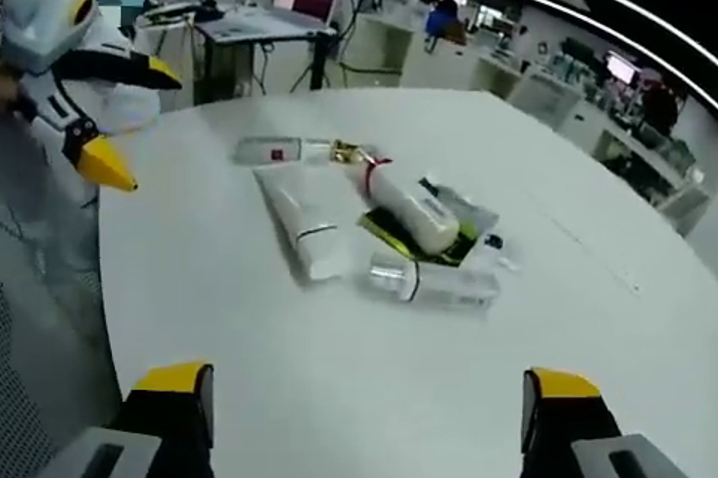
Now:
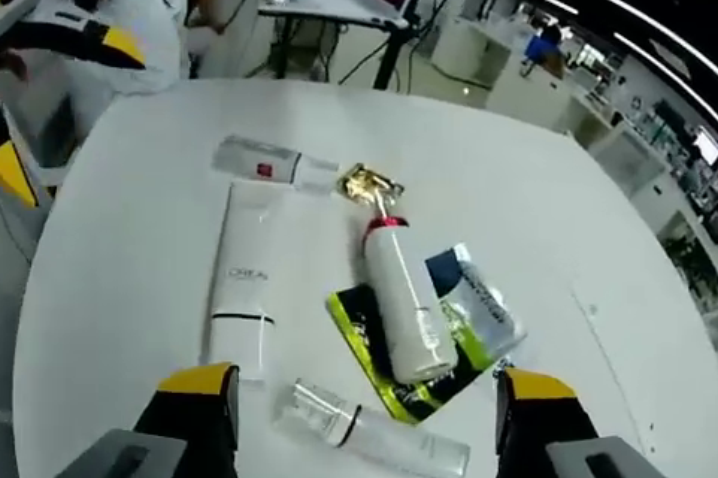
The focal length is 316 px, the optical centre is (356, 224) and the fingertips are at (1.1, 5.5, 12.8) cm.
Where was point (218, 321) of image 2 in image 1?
[305, 239]
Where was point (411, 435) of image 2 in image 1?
[457, 275]
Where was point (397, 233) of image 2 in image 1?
[390, 166]
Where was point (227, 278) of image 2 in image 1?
[296, 212]
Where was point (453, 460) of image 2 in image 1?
[487, 286]
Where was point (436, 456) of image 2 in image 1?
[476, 284]
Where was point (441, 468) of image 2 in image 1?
[482, 292]
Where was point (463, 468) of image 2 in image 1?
[496, 289]
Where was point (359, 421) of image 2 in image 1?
[421, 277]
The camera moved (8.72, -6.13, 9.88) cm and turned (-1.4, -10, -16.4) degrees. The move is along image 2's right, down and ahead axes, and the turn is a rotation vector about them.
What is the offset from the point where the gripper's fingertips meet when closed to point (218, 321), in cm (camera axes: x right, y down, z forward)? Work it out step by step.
Match in image 1: (305, 239)
Lens distortion: too large to triangulate
Depth by eye ≈ 17.5 cm
Right of the camera ≈ -8.5 cm
Down from the camera ≈ 6.0 cm
From the fingertips = (right, down, depth) - fingertips = (-8.5, 6.0, 17.5) - (1.1, 5.5, 12.8) = (-9.6, 0.5, 4.7) cm
Between the fingers? no
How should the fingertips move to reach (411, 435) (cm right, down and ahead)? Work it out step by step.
Match in image 1: (457, 275)
Lens distortion: too large to triangulate
Depth by eye ≈ 15.6 cm
Right of the camera ≈ 3.3 cm
Down from the camera ≈ 12.6 cm
From the fingertips = (right, down, depth) - fingertips = (3.3, 12.6, 15.6) - (1.1, 5.5, 12.8) = (2.2, 7.1, 2.8) cm
Between the fingers? no
